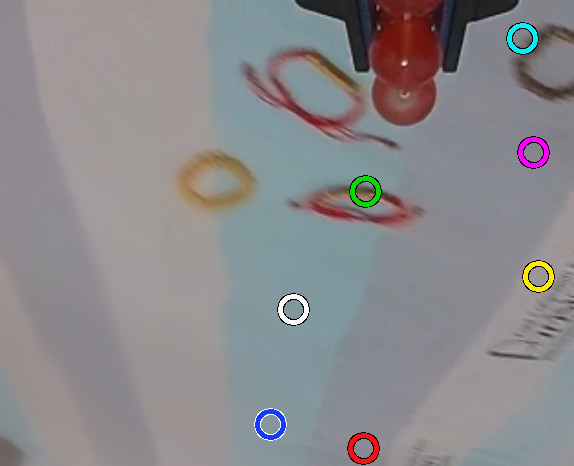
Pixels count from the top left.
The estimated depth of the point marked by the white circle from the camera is 570mm.
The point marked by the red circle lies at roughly 870mm from the camera.
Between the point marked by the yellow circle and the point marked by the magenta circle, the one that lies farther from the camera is the point marked by the yellow circle.
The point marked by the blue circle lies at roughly 826mm from the camera.
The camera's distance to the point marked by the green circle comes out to 416mm.
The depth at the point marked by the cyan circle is 295mm.
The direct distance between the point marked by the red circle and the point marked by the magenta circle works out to 680mm.
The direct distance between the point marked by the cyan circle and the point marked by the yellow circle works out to 271mm.
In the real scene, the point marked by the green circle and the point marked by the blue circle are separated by 549mm, point to point.
